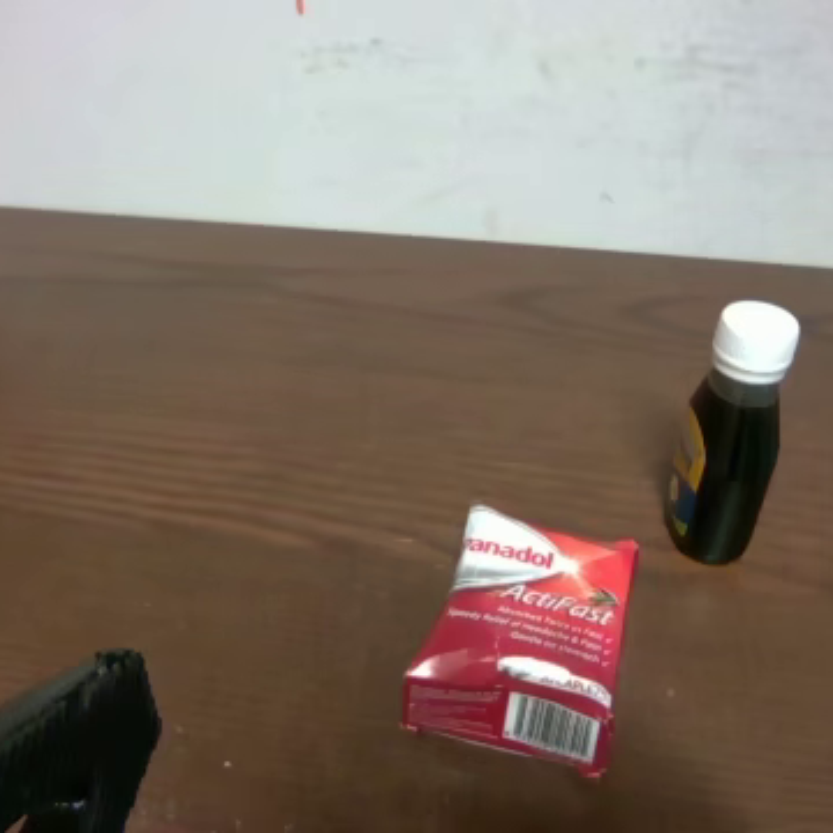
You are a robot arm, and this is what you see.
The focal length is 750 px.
At a 0.97 in opening, is the bottle too wide for the gripper fingers? Answer yes or no.
Answer:
Yes.
In comparison with the bottle, is the red Panadol packet positioned left or right in the photo?
Answer:
Left.
in the photo, does the red Panadol packet have to go down or up to get to the bottle?
Answer:
Up.
With the gripper camera view in mind, would the red Panadol packet be narrower than 1 in? Answer yes or no.
Answer:
No.
